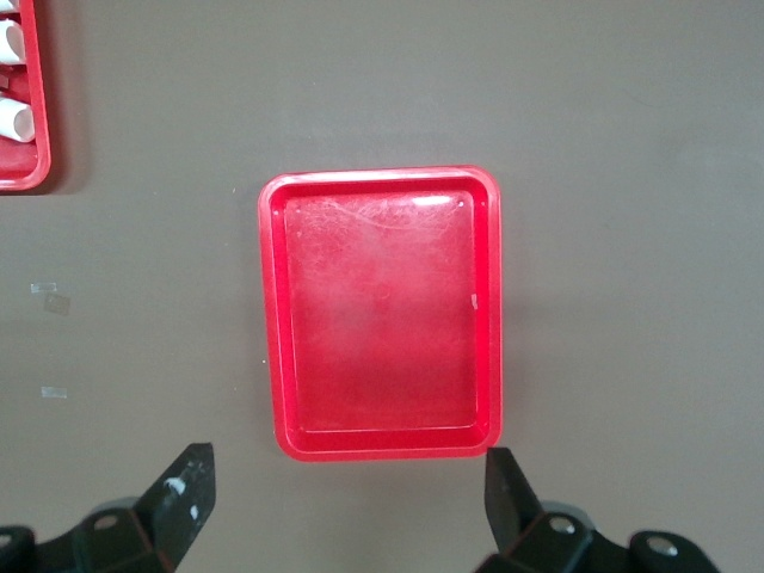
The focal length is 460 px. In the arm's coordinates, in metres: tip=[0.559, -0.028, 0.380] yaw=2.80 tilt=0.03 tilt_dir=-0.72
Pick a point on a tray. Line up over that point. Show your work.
Tray: at (383, 259)
Where the gripper would land: (381, 304)
Error right in the picture ~ 0.003 m
Error up in the picture ~ 0.053 m
Picture right, in the arm's axes = (cos(yaw), sin(yaw)) = (cos(2.80), sin(2.80)) = (-0.942, 0.335)
Picture up, in the arm's axes = (-sin(yaw), cos(yaw)) = (-0.335, -0.942)
Move = error right * picture right + error up * picture up = 0.003 * (-0.942, 0.335) + 0.053 * (-0.335, -0.942) = (-0.021, -0.049) m
New position = tip + move = (0.559, -0.028) + (-0.021, -0.049) = (0.538, -0.077) m
Distance to move = sqrt((-0.021)**2 + (-0.049)**2) = 0.053 m
Already lined up (within 0.02 m)? 0.053 >= 0.02, so no
